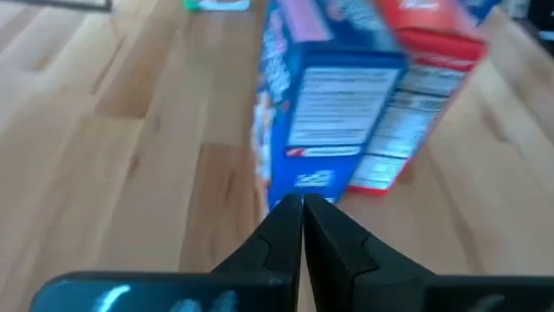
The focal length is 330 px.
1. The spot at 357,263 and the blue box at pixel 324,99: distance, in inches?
Somewhere around 3.2 in.
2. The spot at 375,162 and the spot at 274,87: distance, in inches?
Somewhere around 3.5 in.
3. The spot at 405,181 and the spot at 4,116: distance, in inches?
Somewhere around 11.6 in.
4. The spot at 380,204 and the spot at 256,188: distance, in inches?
Somewhere around 3.4 in.
